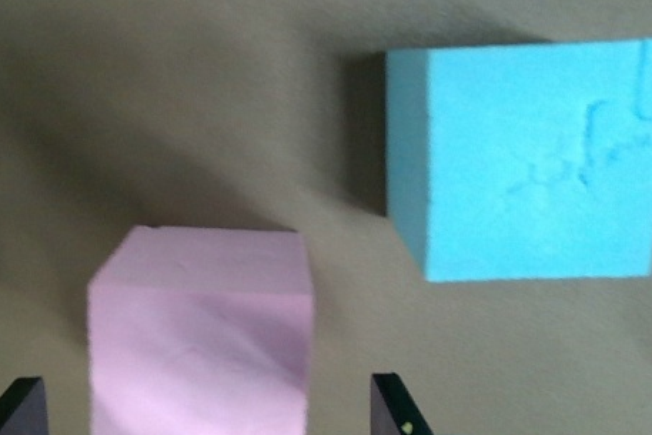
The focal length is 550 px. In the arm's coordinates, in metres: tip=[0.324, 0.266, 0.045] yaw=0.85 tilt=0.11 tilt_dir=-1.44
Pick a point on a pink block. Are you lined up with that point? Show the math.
Pink block: at (203, 311)
Where the gripper would land: (209, 382)
Error right in the image ≈ 0.000 m
Error up in the image ≈ 0.026 m
Image right, in the arm's axes = (cos(yaw), sin(yaw)) = (cos(0.85), sin(0.85)) = (0.660, 0.751)
Image up, in the arm's axes = (-sin(yaw), cos(yaw)) = (-0.751, 0.660)
Move = error right * image right + error up * image up = 0.000 * (0.660, 0.751) + 0.026 * (-0.751, 0.660) = (-0.020, 0.017) m
New position = tip + move = (0.324, 0.266) + (-0.020, 0.017) = (0.304, 0.283) m
Length of the move = sqrt((-0.020)^2 + 0.017^2) = 0.026 m
Lined up (within 0.02 m)? 0.026 >= 0.02, so no
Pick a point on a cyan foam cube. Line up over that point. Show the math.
Cyan foam cube: at (525, 147)
Where the gripper would land: (209, 382)
Error right in the image ≈ 0.083 m
Error up in the image ≈ 0.071 m
Image right, in the arm's axes = (cos(yaw), sin(yaw)) = (cos(0.85), sin(0.85)) = (0.660, 0.751)
Image up, in the arm's axes = (-sin(yaw), cos(yaw)) = (-0.751, 0.660)
Move = error right * image right + error up * image up = 0.083 * (0.660, 0.751) + 0.071 * (-0.751, 0.660) = (0.001, 0.109) m
New position = tip + move = (0.324, 0.266) + (0.001, 0.109) = (0.325, 0.375) m
Length of the move = sqrt(0.001^2 + 0.109^2) = 0.109 m
Lined up already (within 0.02 m)? 0.109 >= 0.02, so no
